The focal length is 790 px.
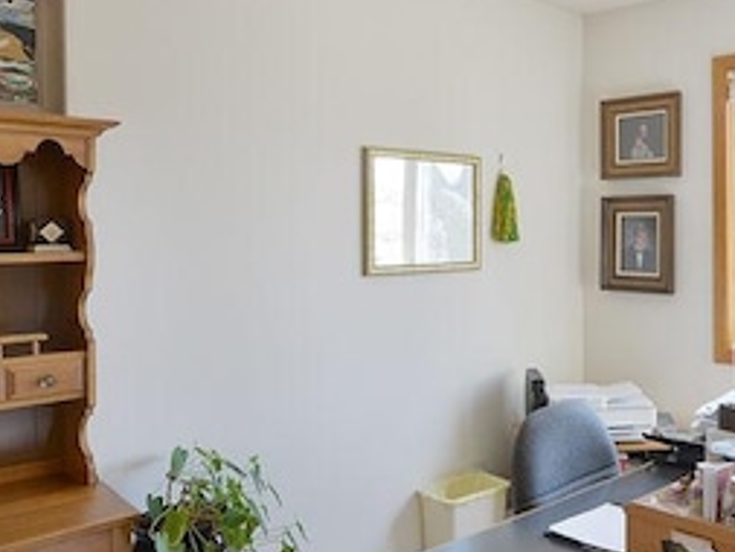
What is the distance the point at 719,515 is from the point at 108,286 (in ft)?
6.04

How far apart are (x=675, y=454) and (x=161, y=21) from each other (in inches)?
78.9

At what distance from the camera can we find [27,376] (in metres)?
2.26

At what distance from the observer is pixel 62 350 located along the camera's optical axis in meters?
2.46

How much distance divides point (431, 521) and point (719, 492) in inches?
75.5

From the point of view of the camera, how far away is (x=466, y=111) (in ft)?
10.9

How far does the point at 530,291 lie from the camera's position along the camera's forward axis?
359 cm

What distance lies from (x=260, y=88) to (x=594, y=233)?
177cm

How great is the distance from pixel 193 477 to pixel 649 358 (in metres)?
1.99

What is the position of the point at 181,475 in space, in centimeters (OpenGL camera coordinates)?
(-53, -61, -268)

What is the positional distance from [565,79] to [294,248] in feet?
5.40

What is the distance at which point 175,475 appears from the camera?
251cm

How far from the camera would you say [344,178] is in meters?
2.99

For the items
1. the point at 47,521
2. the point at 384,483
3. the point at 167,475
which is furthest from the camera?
the point at 384,483

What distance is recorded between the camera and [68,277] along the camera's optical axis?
2461mm

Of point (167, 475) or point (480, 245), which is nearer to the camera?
point (167, 475)

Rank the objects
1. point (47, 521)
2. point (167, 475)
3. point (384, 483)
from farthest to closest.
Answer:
point (384, 483), point (167, 475), point (47, 521)

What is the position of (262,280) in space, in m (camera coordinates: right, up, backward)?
(-0.32, -0.01, -2.83)

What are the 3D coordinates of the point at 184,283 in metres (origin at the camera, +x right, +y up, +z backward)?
(-0.53, -0.02, -2.67)

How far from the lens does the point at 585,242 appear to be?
3.75 meters

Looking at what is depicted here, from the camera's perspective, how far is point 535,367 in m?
3.61

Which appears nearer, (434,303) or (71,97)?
(71,97)

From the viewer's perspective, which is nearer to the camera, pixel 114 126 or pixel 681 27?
pixel 114 126
